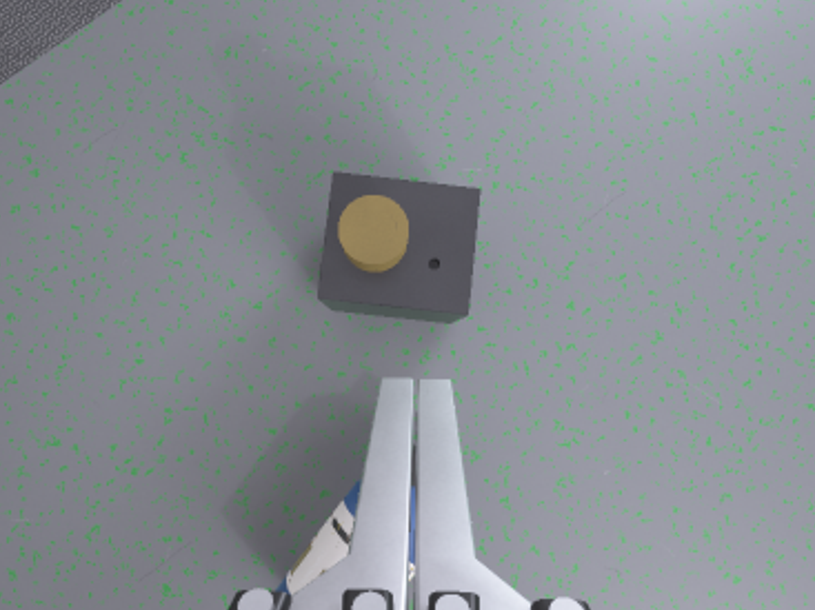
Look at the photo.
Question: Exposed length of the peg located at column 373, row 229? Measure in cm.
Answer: 2.1

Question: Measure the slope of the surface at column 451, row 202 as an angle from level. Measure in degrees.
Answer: 0

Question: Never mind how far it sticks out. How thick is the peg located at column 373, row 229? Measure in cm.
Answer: 2.8

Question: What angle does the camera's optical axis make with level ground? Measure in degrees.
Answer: 85

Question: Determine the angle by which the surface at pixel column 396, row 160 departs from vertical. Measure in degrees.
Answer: 90

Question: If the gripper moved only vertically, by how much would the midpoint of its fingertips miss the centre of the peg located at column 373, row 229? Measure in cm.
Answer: 6.3

